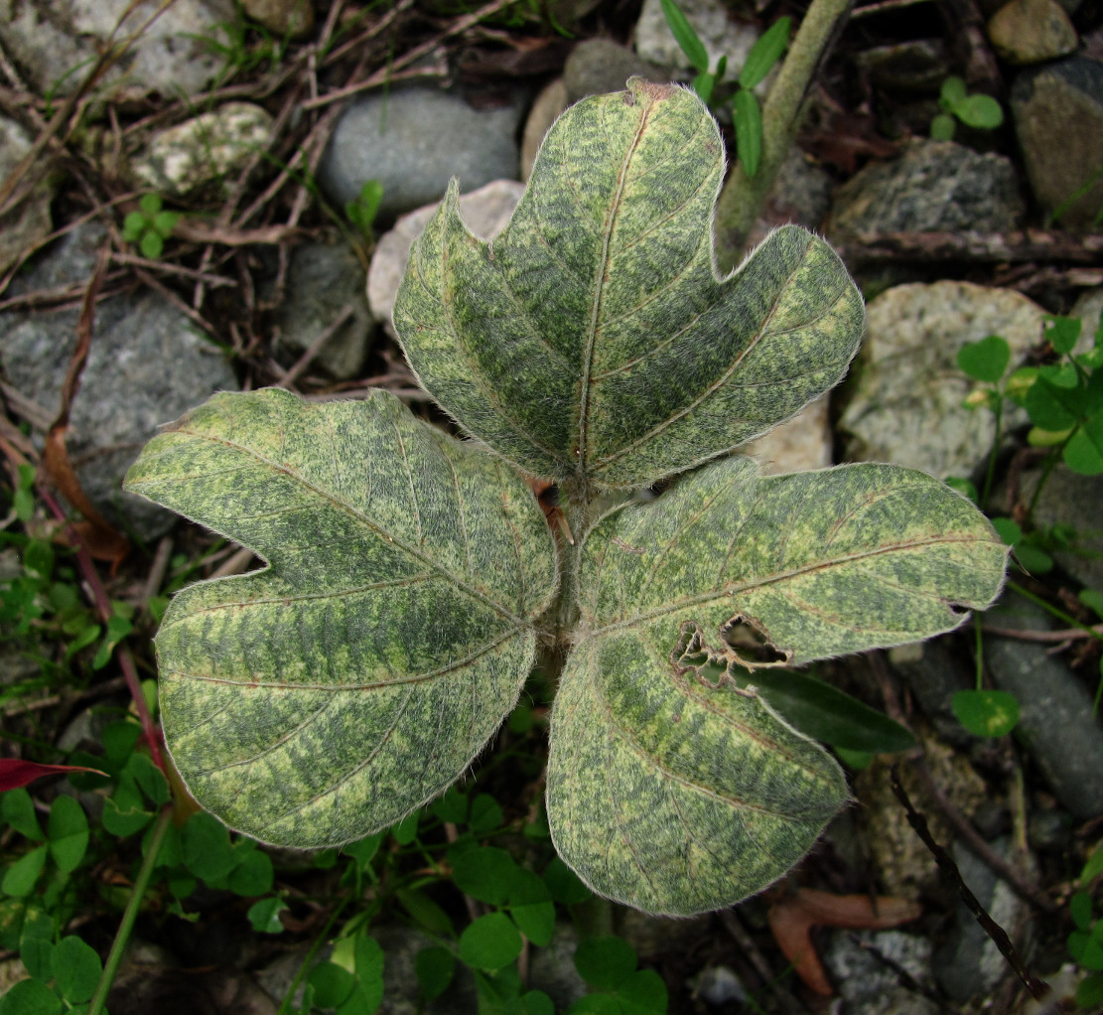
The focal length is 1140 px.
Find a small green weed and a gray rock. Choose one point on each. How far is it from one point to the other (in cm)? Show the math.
Small green weed: pixel (964, 110), depth ≈ 26.4 cm
Gray rock: pixel (930, 374), depth ≈ 25.4 cm
Difference in the image plane ≈ 6.3 cm
Depth difference = 26.4 − 25.4 = 1.0 cm
Straight-line distance = √(difference in the image plane² + depth difference²) = √(6.3² + 1.0²) = 6.4 cm
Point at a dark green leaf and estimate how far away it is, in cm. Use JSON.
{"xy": [830, 712], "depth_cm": 20.2}
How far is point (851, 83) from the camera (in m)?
0.274
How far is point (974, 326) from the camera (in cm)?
25.4
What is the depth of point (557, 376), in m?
0.174
